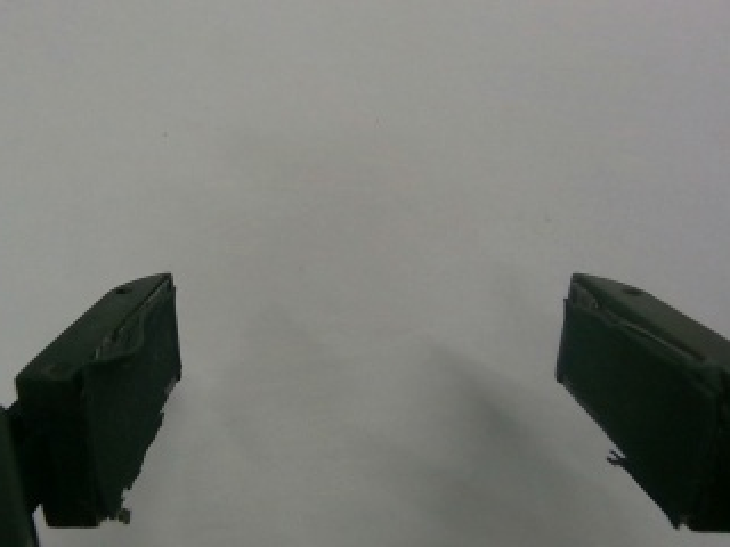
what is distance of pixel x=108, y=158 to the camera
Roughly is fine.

~14 centimetres

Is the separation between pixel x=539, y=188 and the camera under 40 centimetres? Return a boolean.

True

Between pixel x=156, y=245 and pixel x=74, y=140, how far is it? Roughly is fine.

~5 centimetres

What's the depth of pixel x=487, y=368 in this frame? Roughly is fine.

~12 centimetres

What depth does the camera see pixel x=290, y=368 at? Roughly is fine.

~12 centimetres

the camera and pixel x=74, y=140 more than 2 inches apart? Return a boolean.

True

